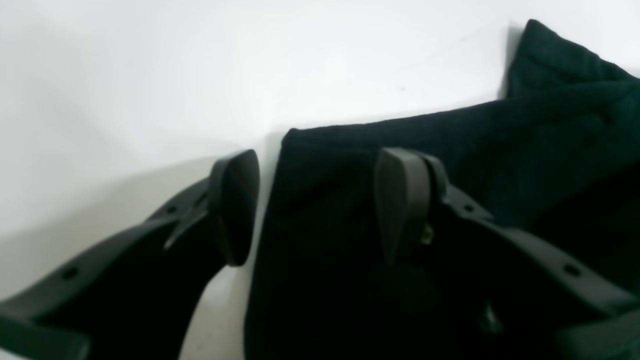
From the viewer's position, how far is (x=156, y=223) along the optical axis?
0.223ft

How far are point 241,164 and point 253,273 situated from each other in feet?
0.155

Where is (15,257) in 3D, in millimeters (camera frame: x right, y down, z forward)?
(-128, 31, 109)

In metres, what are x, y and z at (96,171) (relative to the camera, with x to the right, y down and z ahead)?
(-0.096, -0.005, 0.113)

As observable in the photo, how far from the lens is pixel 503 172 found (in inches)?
4.80

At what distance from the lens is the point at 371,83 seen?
130 mm

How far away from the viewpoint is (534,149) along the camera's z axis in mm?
124

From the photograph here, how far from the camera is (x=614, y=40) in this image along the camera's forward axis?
14.9 centimetres

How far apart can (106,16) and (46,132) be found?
2.12 inches

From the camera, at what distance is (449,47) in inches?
5.31

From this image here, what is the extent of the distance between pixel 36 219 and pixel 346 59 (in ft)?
0.488

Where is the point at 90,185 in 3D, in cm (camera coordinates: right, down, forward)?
(-9.8, 0.1, 11.2)

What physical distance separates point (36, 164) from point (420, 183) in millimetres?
148

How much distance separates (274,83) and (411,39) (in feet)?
0.231

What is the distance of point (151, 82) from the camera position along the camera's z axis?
0.115 metres

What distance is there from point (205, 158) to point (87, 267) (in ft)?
0.234

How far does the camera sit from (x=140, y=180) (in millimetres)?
116

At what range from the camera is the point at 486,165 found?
0.122 m
